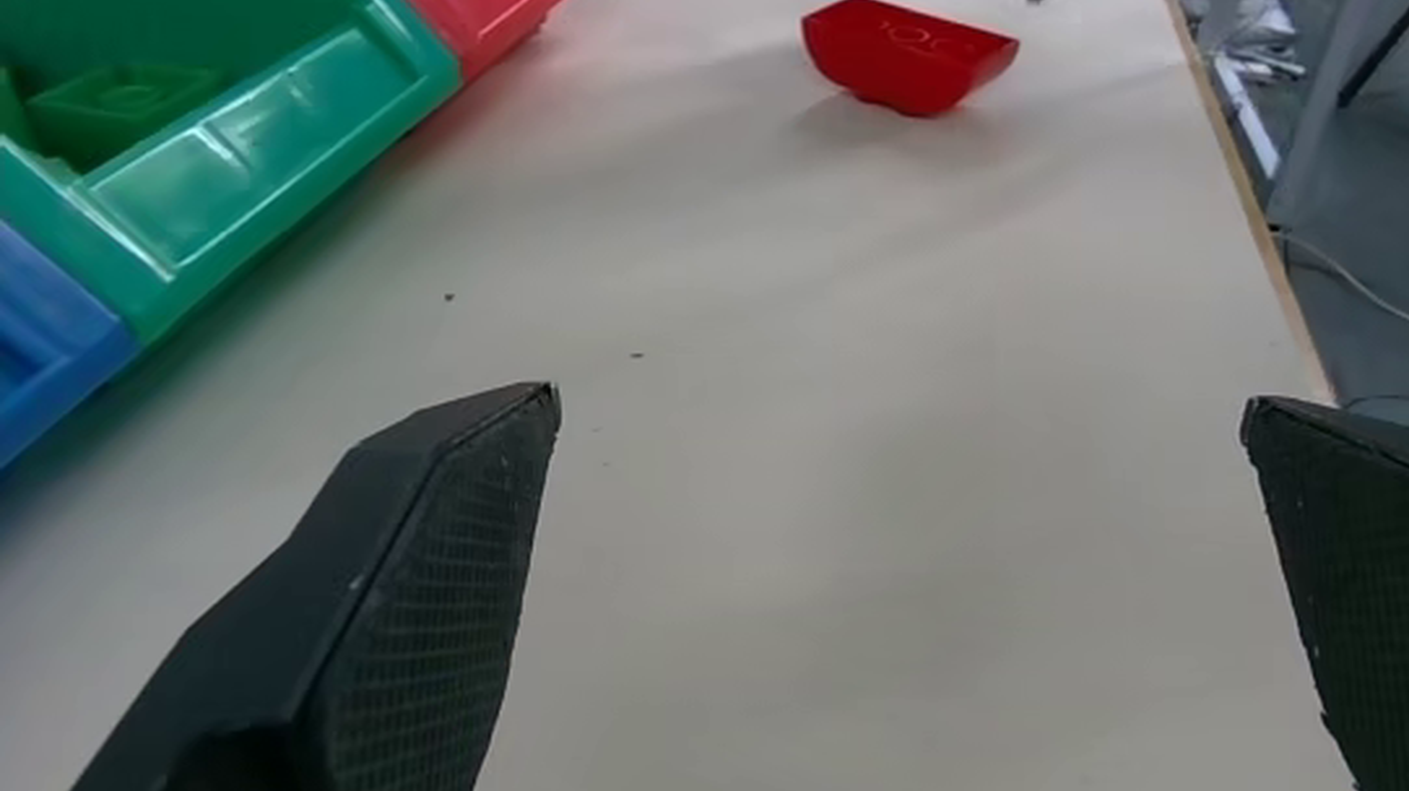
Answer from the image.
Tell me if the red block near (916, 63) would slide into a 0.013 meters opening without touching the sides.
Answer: no
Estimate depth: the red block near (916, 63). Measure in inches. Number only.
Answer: 12.4
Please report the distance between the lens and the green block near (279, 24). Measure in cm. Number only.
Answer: 26.5
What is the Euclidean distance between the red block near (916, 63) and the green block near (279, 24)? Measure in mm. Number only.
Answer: 178
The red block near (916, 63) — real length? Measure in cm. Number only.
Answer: 6.2
